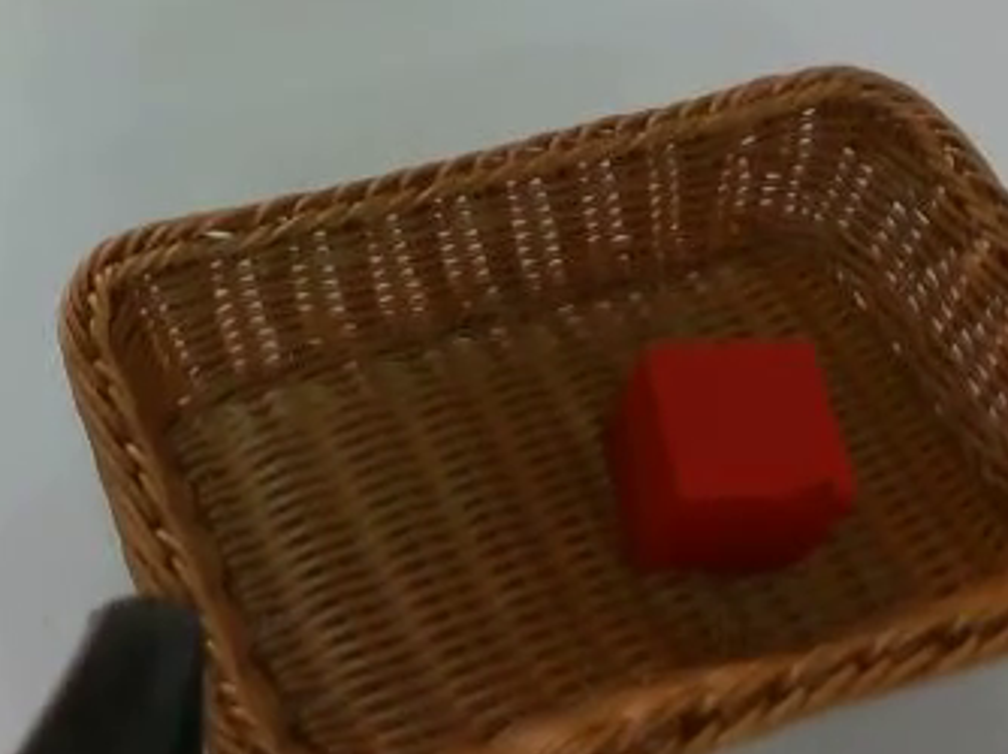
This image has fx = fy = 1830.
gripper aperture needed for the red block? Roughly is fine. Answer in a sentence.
I'd put it at 7 cm.
